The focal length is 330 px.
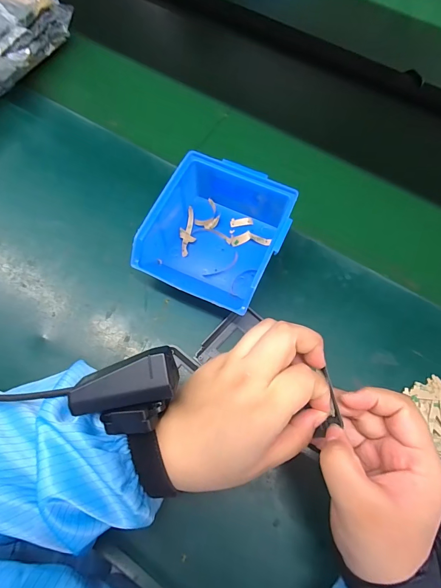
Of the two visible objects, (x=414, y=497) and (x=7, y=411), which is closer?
(x=414, y=497)

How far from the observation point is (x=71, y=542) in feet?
0.692

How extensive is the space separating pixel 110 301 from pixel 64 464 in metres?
0.168

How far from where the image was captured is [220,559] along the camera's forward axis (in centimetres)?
27.6

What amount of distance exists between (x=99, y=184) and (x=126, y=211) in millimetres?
54

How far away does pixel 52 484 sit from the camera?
8.09 inches

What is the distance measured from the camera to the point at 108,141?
0.432 meters

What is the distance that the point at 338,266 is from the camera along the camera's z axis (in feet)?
1.218

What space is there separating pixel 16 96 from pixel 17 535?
51.7cm

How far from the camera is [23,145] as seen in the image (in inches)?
17.10

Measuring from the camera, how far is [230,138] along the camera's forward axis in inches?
17.88

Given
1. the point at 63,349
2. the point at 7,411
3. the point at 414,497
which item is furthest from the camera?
the point at 63,349

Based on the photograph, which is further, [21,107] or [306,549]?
[21,107]

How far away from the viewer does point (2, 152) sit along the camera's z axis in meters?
0.423

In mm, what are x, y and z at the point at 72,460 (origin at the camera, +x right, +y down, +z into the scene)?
(-96, 108, 216)

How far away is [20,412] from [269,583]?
0.237 m

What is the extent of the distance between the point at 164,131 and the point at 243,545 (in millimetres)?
462

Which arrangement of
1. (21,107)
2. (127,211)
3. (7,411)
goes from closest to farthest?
1. (7,411)
2. (127,211)
3. (21,107)

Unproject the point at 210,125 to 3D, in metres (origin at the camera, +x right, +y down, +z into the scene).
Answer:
(-0.014, -0.229, 0.452)

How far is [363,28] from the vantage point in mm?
1015

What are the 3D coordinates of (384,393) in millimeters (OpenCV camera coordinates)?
(113, 69, 231)

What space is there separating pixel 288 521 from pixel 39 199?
41.7 cm
